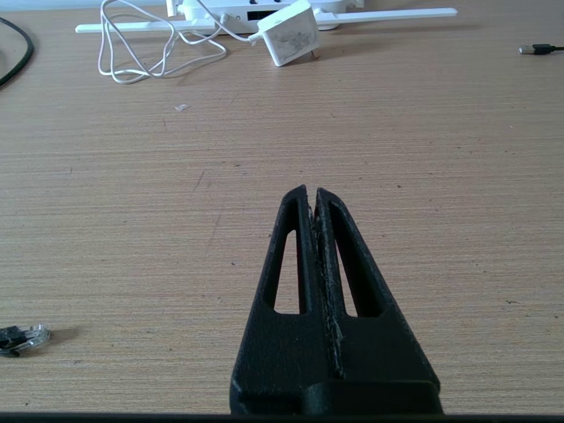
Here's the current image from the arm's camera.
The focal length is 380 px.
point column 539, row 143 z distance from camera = 13 inches
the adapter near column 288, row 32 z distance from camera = 17 inches
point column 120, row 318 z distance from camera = 9 inches
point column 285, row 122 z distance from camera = 14 inches
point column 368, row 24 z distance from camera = 20 inches
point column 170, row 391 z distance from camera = 8 inches
